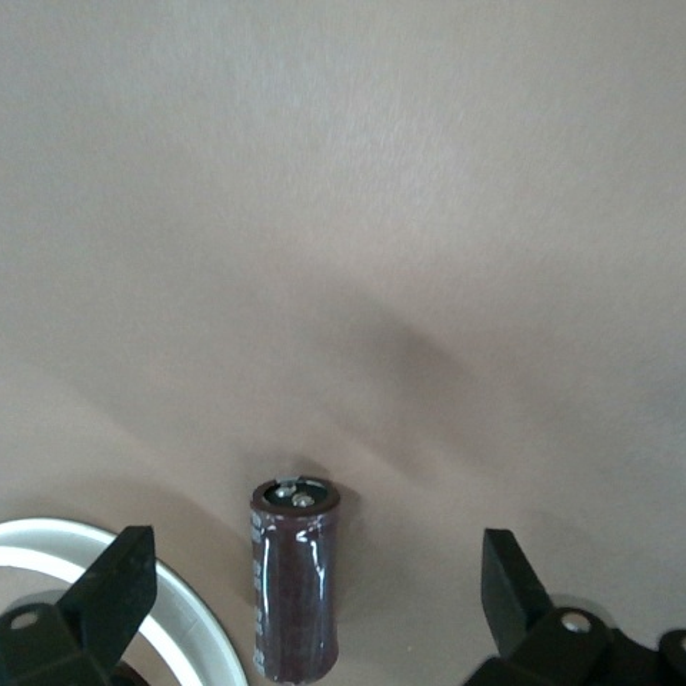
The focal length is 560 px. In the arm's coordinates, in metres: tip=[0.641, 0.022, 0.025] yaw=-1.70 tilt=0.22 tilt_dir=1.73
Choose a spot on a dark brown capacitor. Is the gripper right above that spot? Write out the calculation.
Dark brown capacitor: at (293, 508)
Spot straight below the gripper: (327, 541)
Offset right in the picture ≈ -0.010 m
Offset up in the picture ≈ 0.010 m
Picture right, in the arm's axes = (cos(yaw), sin(yaw)) = (cos(-1.70), sin(-1.70)) = (-0.129, -0.992)
Picture up, in the arm's axes = (-sin(yaw), cos(yaw)) = (0.992, -0.129)
Move = offset right · picture right + offset up · picture up = -0.010 · (-0.129, -0.992) + 0.010 · (0.992, -0.129) = (0.011, 0.009) m
Goal = tip + move = (0.641, 0.022) + (0.011, 0.009) = (0.652, 0.031) m
Length of the move = √(0.011² + 0.009²) = 0.014 m
Lined up (within 0.02 m)? 0.014 < 0.02, so yes
